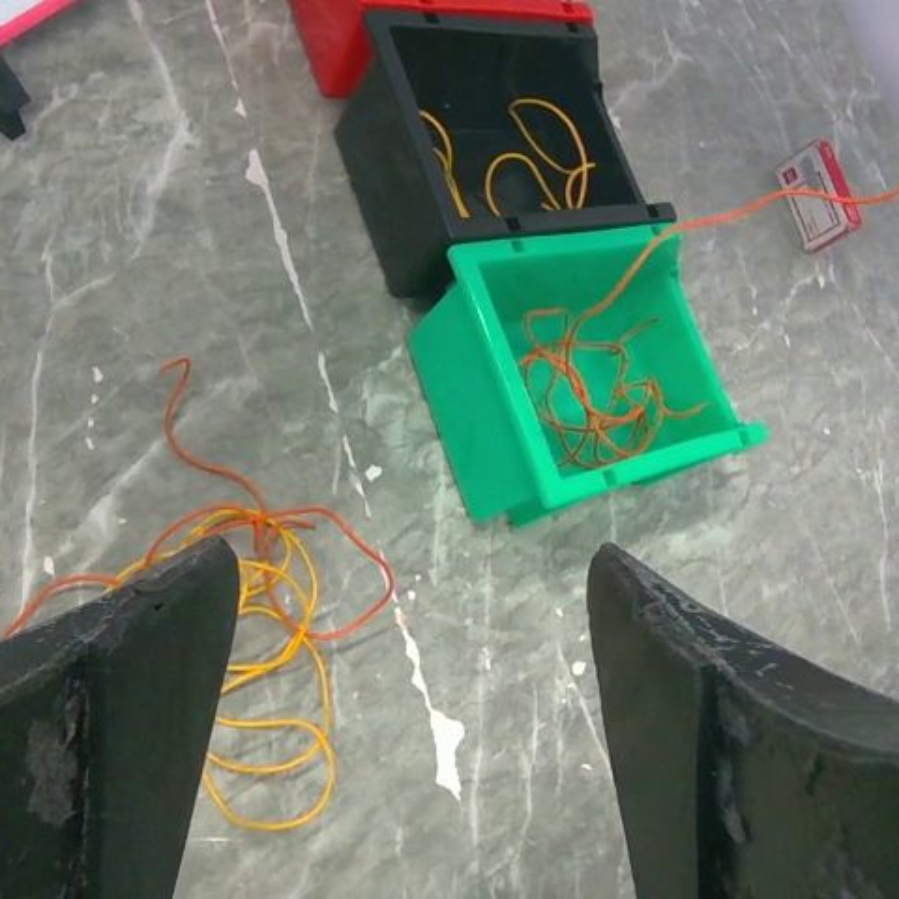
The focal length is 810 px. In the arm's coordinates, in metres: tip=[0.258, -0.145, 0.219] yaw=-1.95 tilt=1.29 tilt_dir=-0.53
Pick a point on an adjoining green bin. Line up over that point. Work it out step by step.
Adjoining green bin: pixel (525, 272)
Going straight down, the gripper lands at: (197, 662)
Gap right in the picture ≈ 0.116 m
Gap up in the picture ≈ 0.178 m
Picture right, in the arm's axes = (cos(yaw), sin(yaw)) = (cos(-1.95), sin(-1.95)) = (-0.370, -0.929)
Picture up, in the arm's axes = (-sin(yaw), cos(yaw)) = (0.929, -0.370)
Move = gap right * picture right + gap up * picture up = 0.116 * (-0.370, -0.929) + 0.178 * (0.929, -0.370) = (0.122, -0.174) m
New position = tip + move = (0.258, -0.145) + (0.122, -0.174) = (0.380, -0.319) m
Distance to move = sqrt(0.122^2 + (-0.174)^2) = 0.213 m
Lined up before the move (within 0.02 m)? 0.213 >= 0.02, so no
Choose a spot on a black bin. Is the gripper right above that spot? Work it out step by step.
Black bin: pixel (459, 64)
Going straight down, the gripper lands at: (197, 662)
Gap right in the picture ≈ 0.085 m
Gap up in the picture ≈ 0.297 m
Picture right, in the arm's axes = (cos(yaw), sin(yaw)) = (cos(-1.95), sin(-1.95)) = (-0.370, -0.929)
Picture up, in the arm's axes = (-sin(yaw), cos(yaw)) = (0.929, -0.370)
Move = gap right * picture right + gap up * picture up = 0.085 * (-0.370, -0.929) + 0.297 * (0.929, -0.370) = (0.244, -0.189) m
New position = tip + move = (0.258, -0.145) + (0.244, -0.189) = (0.502, -0.334) m
Distance to move = sqrt(0.244^2 + (-0.189)^2) = 0.309 m
Lined up (within 0.02 m)? 0.309 >= 0.02, so no
